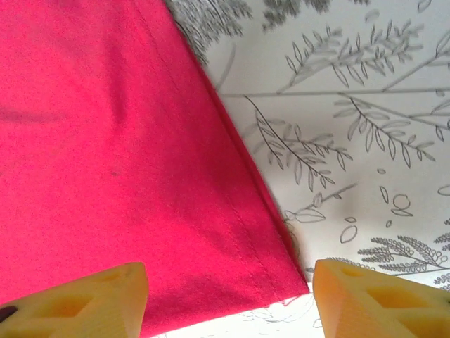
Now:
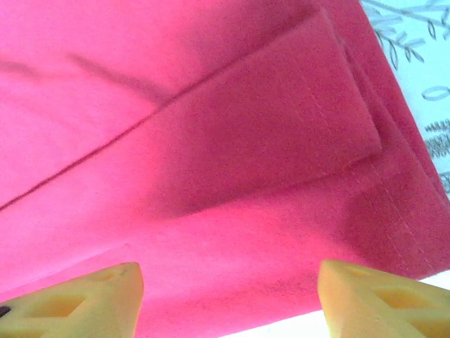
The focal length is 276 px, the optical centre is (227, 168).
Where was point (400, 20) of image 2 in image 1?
[408, 124]
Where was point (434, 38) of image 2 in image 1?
[442, 140]
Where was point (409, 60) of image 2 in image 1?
[421, 160]
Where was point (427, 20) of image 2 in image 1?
[433, 125]
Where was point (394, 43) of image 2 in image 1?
[405, 144]
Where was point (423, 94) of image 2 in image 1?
[438, 190]
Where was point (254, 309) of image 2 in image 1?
out of view
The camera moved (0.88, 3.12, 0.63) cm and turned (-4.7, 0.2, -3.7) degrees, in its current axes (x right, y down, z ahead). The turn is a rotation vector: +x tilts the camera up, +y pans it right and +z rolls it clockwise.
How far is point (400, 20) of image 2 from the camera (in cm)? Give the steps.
In image 1: (408, 124)
Lens distortion: small
Corrected for the turn = (408, 124) rotated by (4.7, -0.2, 3.7) degrees = (413, 113)
Disparity in y = 113 - 20 = 93 px
Pixels from centre = 113 - 168 = -55 px
Depth = (focal length * move down - pixels from centre * move ahead) / disparity = (276 * 3.12 - (-55) * 0.63) / 93 = (861.12 - (-34.65)) / 93 = 895.77 / 93 = 9.6 cm
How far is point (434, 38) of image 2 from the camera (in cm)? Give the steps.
In image 1: (442, 140)
Lens distortion: small
Corrected for the turn = (442, 140) rotated by (4.7, -0.2, 3.7) degrees = (445, 131)
Disparity in y = 131 - 38 = 93 px
Pixels from centre = 131 - 168 = -37 px
Depth = (focal length * move down - pixels from centre * move ahead) / disparity = (276 * 3.12 - (-37) * 0.63) / 93 = (861.12 - (-23.31)) / 93 = 884.43 / 93 = 9.5 cm
